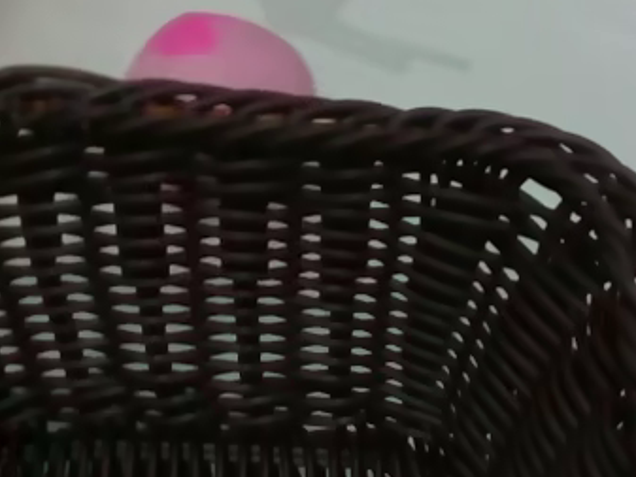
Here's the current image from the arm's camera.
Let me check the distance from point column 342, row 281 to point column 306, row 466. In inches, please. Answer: About 2.8 in
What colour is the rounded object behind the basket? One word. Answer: Pink
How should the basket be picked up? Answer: Grip its rim gently
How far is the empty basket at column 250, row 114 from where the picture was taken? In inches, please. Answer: About 11.2 in
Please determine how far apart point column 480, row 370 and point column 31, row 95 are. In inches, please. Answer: About 5.8 in
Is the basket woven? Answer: Yes, it is woven
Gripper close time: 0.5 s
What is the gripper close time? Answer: 0.5 s
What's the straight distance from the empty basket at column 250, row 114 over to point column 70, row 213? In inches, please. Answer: About 2.2 in
